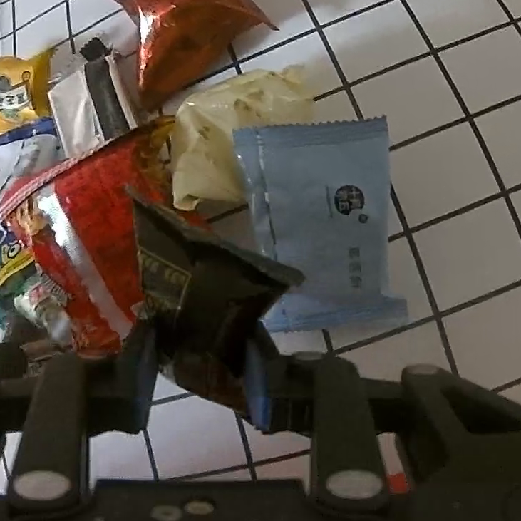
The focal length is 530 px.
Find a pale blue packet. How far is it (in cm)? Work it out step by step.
Position in the image: (316, 179)
Endpoints: (309, 124), (330, 326)
Size in pixels = √((330 - 309)² + (326 - 124)²) = 203 px
Real size ≈ 8.1 cm
Distance = focal length · real size / size in pixels = 530 · 8.1 / 203 = 21.1 cm
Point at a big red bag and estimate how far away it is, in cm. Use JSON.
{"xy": [185, 8], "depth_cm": 24.5}
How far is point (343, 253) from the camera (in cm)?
19.7
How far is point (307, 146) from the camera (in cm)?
19.8
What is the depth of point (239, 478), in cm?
21.3
